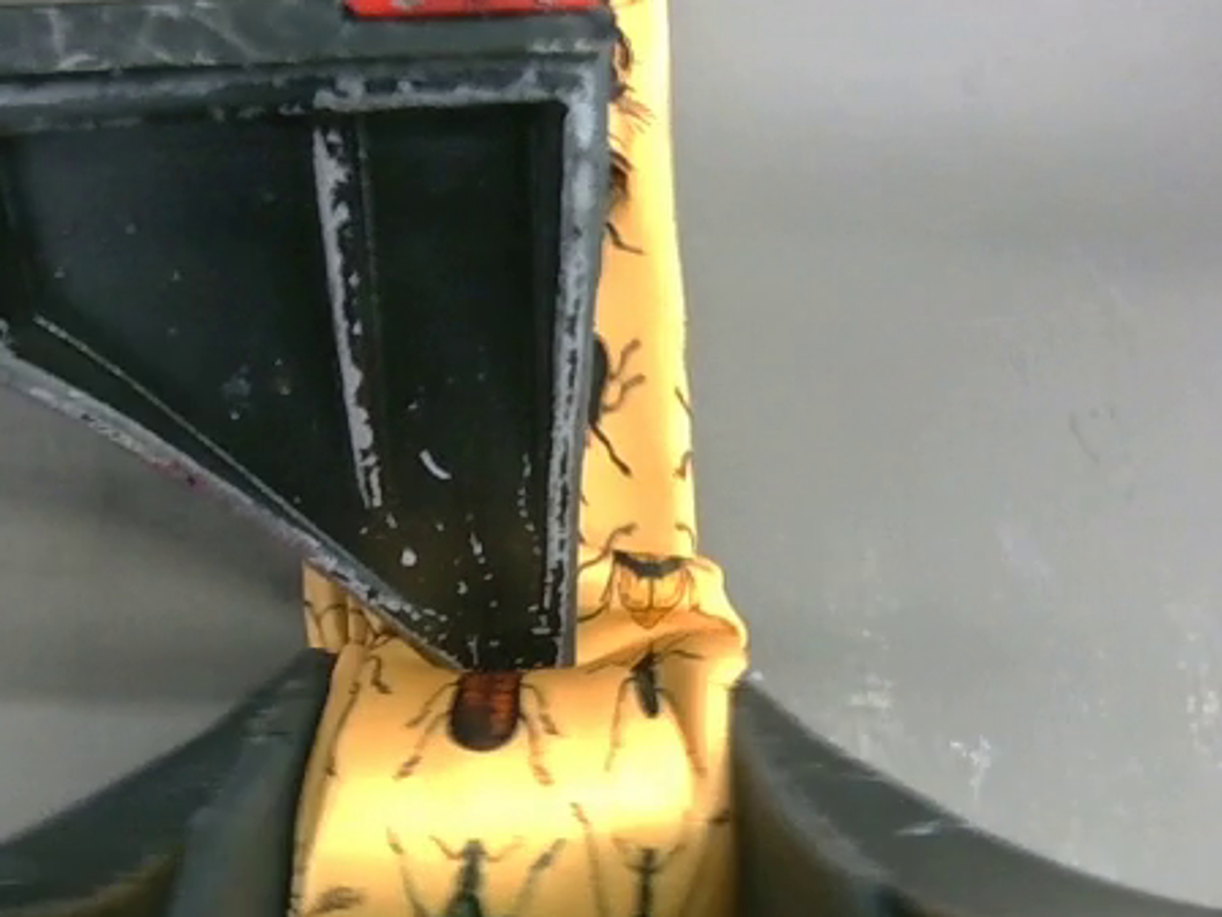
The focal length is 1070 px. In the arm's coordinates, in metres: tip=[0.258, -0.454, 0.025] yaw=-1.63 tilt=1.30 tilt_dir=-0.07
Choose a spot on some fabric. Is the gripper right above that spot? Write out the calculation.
Fabric: pixel (510, 893)
Where the gripper would land: (510, 677)
Gap right in the image ≈ -0.001 m
Gap up in the image ≈ -0.032 m
Image right, in the arm's axes = (cos(yaw), sin(yaw)) = (cos(-1.63), sin(-1.63)) = (-0.059, -0.998)
Image up, in the arm's axes = (-sin(yaw), cos(yaw)) = (0.998, -0.059)
Move = gap right × image right + gap up × image up = -0.001 × (-0.059, -0.998) + (-0.032) × (0.998, -0.059) = (-0.032, 0.003) m
New position = tip + move = (0.258, -0.454) + (-0.032, 0.003) = (0.226, -0.451) m
Distance to move = √((-0.032)² + 0.003²) = 0.032 m
Lined up (within 0.02 m)? 0.032 ≥ 0.02, so no
